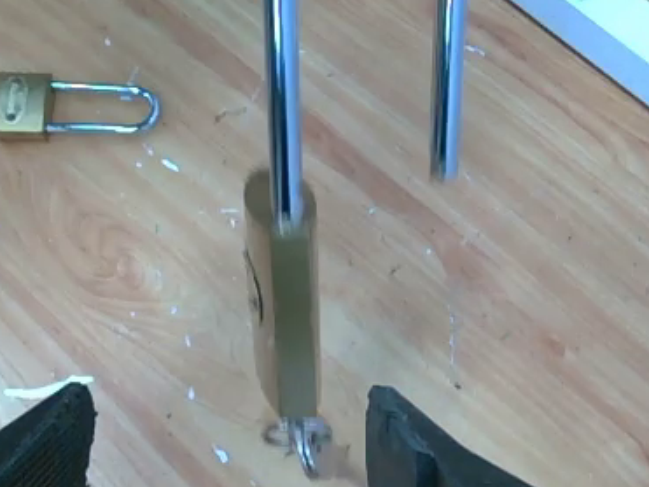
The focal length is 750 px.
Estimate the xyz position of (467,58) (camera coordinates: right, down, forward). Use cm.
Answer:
(6.5, -8.4, 36.2)

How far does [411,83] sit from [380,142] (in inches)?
1.39

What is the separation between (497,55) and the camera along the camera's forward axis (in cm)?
36.4

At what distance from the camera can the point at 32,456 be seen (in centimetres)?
10.2

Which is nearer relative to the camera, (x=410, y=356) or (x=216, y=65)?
(x=410, y=356)

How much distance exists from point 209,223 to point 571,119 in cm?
17.0

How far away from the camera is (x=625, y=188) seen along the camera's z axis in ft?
1.12

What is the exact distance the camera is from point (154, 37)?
13.74 inches

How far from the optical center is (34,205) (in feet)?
1.01

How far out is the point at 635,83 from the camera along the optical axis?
354 millimetres

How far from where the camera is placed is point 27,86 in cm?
31.8

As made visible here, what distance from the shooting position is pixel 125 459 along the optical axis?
10.71 inches

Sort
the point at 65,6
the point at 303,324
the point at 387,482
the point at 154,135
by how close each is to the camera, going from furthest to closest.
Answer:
the point at 65,6 > the point at 154,135 > the point at 303,324 > the point at 387,482

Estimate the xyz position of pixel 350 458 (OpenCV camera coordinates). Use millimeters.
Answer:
(10, 82, 282)

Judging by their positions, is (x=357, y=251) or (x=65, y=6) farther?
(x=65, y=6)

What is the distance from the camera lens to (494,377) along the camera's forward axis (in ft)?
0.99

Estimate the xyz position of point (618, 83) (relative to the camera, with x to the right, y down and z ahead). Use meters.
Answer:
(0.134, -0.073, 0.364)

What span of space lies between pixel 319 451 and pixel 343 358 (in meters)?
0.04

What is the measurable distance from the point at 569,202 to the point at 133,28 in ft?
0.69

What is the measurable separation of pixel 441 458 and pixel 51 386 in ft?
0.71

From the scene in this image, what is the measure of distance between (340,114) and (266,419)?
140mm

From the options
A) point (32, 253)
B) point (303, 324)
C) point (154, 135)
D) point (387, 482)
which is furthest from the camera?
point (154, 135)

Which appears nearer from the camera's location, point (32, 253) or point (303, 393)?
point (303, 393)
